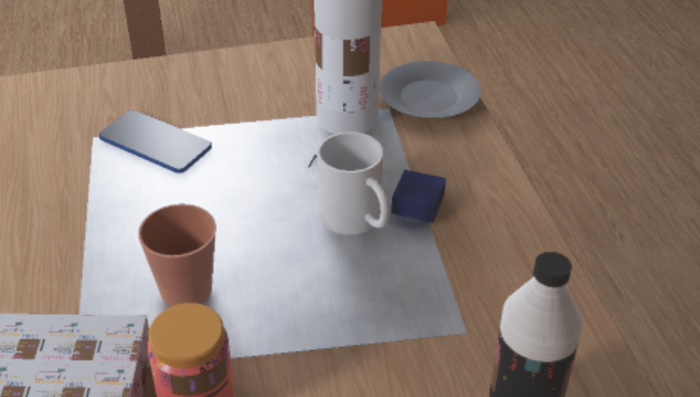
Of the mug near (351,191) and the surface at (551,391), which lies nearer to the camera? The surface at (551,391).
What's the spatial distance between the mug near (351,191) and the surface at (124,359) in centimetres? 33.5 cm.
I want the one farther from the camera, the surface at (124,359) or the block near (418,196). The block near (418,196).
Okay, how far behind the surface at (411,228) does the surface at (412,103) sit in centimetres? 19.4 cm.
